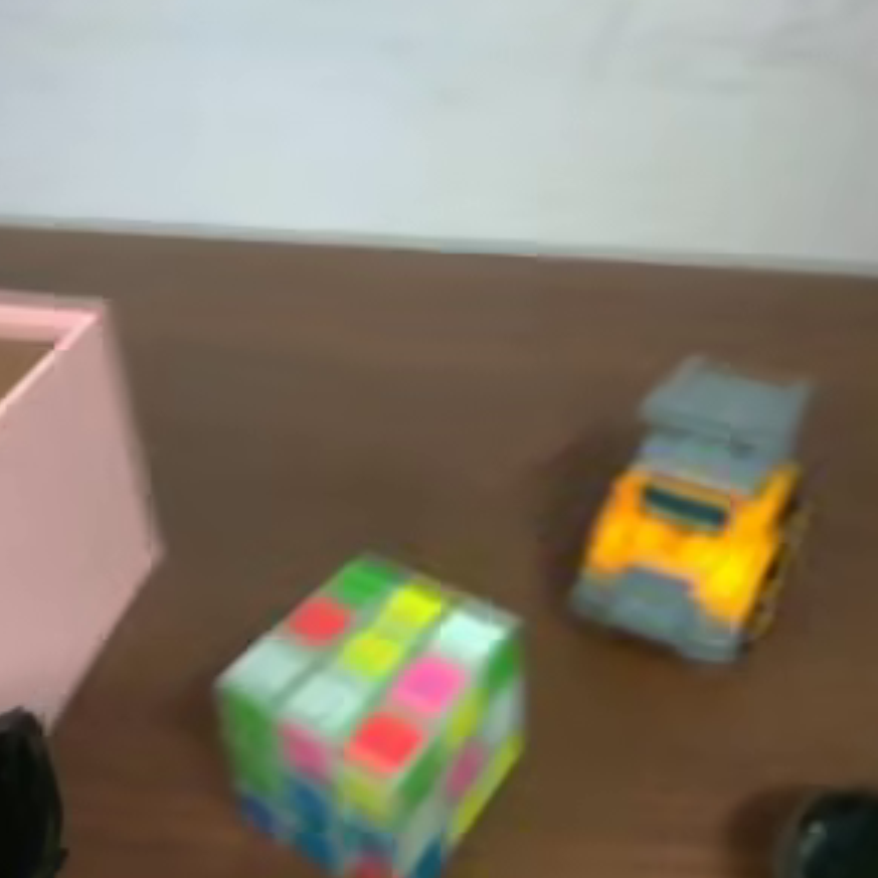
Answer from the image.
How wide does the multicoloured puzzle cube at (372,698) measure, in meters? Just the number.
0.078
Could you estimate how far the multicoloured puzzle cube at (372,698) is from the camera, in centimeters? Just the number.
24.3
